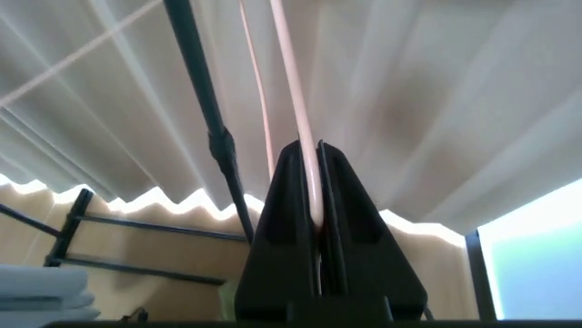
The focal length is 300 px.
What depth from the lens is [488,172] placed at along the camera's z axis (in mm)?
804

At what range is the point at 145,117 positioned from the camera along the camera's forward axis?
2.253 feet

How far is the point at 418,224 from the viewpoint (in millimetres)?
1109

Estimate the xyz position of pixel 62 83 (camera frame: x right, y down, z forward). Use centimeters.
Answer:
(-45.4, -16.4, 58.3)

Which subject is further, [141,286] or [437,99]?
[141,286]

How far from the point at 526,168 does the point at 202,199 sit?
1016 mm

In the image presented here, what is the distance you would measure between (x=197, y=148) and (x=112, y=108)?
239 millimetres

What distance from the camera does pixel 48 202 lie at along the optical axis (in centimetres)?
107.4

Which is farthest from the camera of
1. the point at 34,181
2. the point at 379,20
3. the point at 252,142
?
the point at 34,181

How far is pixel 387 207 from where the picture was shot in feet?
3.56

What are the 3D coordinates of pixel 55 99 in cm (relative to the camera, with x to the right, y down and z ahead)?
(-50.2, -14.1, 62.7)

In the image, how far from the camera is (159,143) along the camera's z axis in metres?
0.80

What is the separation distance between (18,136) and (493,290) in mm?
1497

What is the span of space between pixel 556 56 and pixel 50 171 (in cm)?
131.1

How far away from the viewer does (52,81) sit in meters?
0.58

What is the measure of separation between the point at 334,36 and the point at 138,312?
99.0 centimetres

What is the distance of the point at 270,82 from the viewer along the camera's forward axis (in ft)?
1.93

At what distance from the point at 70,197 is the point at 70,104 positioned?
1.984 ft

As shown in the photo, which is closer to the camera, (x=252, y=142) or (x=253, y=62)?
(x=253, y=62)

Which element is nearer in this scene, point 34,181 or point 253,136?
point 253,136

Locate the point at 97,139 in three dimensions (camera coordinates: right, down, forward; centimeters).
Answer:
(-50.9, -6.8, 77.8)

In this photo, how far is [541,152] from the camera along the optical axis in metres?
0.68

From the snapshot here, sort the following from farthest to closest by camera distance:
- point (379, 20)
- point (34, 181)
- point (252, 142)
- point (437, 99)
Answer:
point (34, 181) > point (252, 142) > point (437, 99) > point (379, 20)
